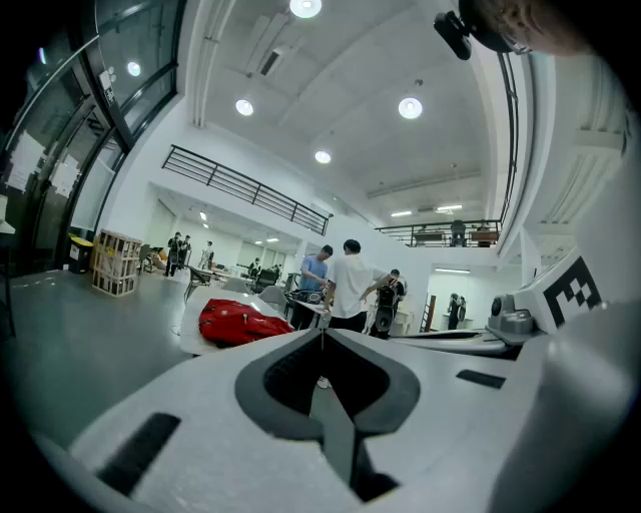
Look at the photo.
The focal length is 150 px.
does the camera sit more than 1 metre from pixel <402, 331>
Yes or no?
yes
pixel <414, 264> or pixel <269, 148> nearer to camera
pixel <414, 264>
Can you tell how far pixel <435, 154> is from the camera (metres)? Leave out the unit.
3.99
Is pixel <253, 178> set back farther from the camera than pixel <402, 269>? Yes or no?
yes
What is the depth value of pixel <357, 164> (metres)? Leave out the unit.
5.61
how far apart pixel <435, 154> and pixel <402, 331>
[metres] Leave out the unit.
5.81
